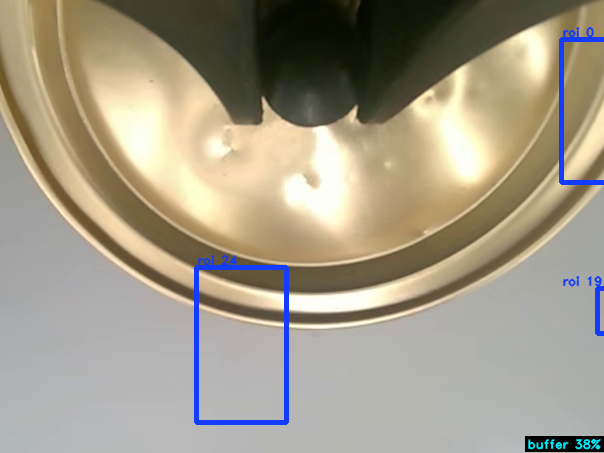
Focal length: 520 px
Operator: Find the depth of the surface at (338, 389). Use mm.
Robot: About 412 millimetres
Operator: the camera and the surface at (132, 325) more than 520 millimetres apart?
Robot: No
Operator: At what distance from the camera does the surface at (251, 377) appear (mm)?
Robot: About 402 millimetres
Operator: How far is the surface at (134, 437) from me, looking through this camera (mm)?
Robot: About 403 millimetres
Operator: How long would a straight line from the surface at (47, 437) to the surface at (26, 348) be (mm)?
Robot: About 78 millimetres
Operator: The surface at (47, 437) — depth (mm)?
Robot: About 395 millimetres
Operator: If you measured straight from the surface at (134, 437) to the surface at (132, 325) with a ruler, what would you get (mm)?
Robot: About 97 millimetres
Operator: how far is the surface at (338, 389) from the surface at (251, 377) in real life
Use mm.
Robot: About 69 millimetres
